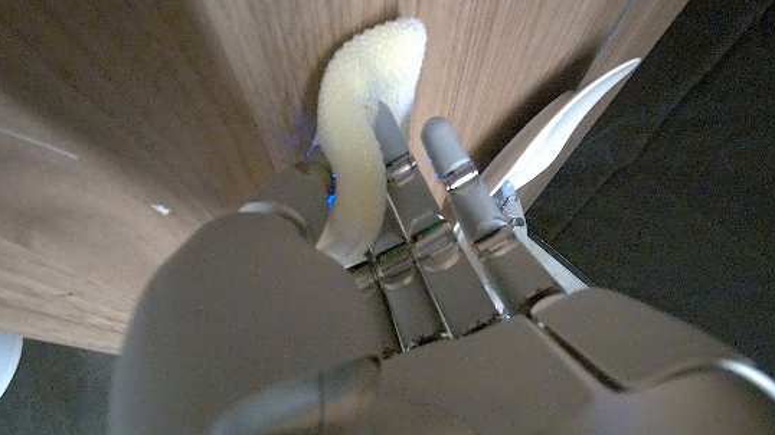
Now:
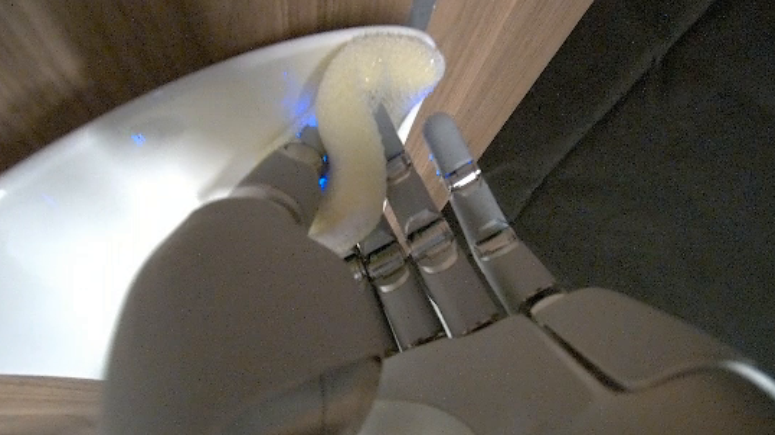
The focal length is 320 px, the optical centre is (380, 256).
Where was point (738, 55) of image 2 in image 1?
out of view
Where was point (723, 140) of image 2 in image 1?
out of view
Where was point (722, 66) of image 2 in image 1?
out of view
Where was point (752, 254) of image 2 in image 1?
out of view
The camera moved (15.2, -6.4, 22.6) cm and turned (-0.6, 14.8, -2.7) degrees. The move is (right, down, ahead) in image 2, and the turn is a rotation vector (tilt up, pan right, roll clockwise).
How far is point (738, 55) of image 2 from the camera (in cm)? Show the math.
Same point in image 1: out of view, so can't triangulate
Estimated depth ≈ 27.1 cm
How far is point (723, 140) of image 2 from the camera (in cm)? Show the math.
Same point in image 1: out of view, so can't triangulate
Estimated depth ≈ 30.3 cm
